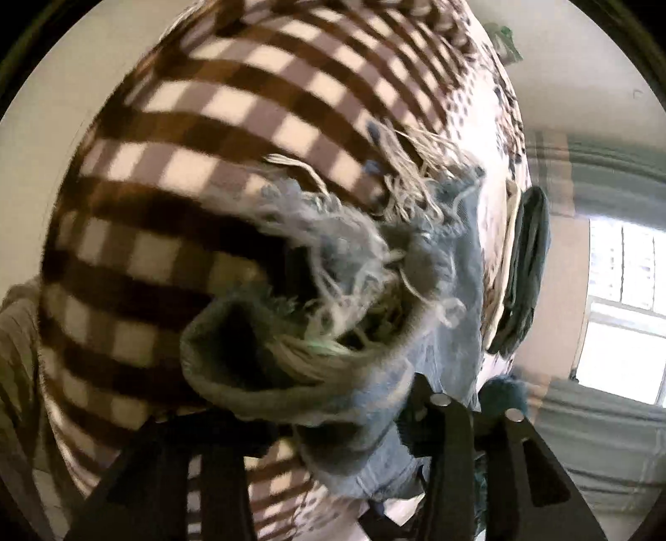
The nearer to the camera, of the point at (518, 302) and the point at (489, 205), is the point at (489, 205).
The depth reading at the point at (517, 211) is 377 millimetres.
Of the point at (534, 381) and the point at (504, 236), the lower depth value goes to the point at (504, 236).
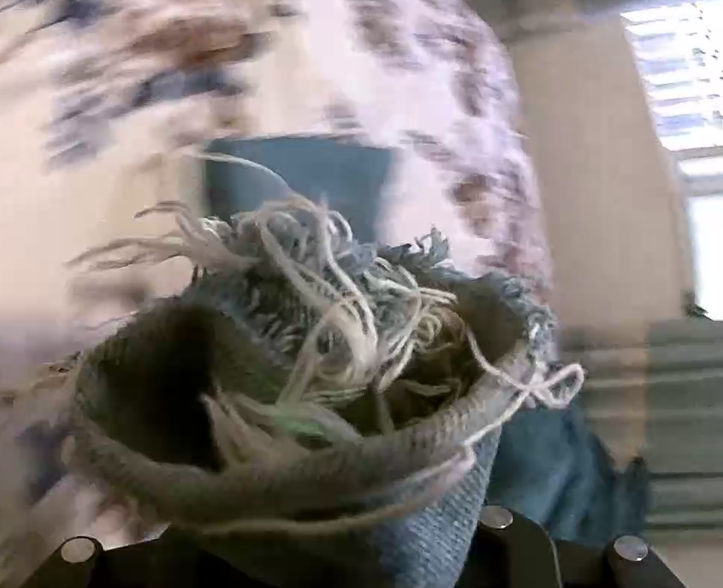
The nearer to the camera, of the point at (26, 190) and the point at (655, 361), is the point at (26, 190).
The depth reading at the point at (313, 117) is 612 millimetres.
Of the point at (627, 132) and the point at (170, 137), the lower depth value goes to the point at (170, 137).
